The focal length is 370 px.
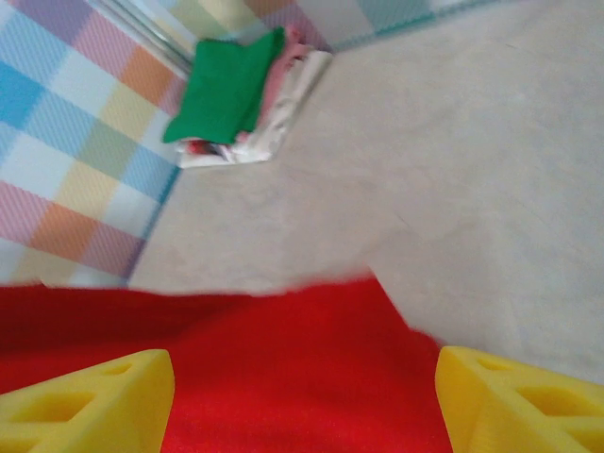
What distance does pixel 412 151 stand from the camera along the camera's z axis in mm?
389

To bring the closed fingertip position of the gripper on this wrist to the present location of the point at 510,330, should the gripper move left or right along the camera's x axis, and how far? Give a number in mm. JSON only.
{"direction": "right", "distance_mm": 152}

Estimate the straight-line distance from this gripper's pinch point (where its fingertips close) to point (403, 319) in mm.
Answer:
242

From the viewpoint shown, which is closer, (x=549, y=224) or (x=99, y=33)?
(x=549, y=224)

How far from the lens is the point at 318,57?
550 millimetres

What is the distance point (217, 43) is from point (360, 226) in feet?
1.60

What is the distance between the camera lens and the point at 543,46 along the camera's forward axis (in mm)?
341

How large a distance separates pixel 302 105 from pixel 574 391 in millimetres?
532

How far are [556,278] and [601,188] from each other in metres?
0.07

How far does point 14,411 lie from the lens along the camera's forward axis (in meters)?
0.06

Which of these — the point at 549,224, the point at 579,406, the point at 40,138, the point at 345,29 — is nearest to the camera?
the point at 579,406

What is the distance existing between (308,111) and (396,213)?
246 mm

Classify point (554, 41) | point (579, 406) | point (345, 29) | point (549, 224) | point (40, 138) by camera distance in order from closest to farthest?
point (579, 406), point (549, 224), point (554, 41), point (345, 29), point (40, 138)

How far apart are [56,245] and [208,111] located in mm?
374

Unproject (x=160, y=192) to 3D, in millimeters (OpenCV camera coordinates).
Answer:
(-293, -77, 794)

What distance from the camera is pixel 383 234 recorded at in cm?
37.0

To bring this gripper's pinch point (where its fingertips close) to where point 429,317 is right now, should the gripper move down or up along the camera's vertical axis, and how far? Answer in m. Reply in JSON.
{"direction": "down", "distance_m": 0.040}

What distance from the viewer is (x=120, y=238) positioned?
745mm

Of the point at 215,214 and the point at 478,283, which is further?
the point at 215,214

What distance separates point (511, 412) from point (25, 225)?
0.76 m

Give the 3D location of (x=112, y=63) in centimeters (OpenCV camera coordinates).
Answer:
(-35.3, -31.4, 70.2)

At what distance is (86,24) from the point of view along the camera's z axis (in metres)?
0.67

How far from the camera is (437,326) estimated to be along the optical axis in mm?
300

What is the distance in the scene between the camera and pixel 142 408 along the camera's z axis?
0.253ft

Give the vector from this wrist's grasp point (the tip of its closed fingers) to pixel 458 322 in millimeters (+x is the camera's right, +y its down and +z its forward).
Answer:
(125, 40, 198)

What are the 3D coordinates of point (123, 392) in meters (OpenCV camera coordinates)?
(-0.033, 0.031, 0.070)

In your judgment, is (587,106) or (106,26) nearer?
(587,106)
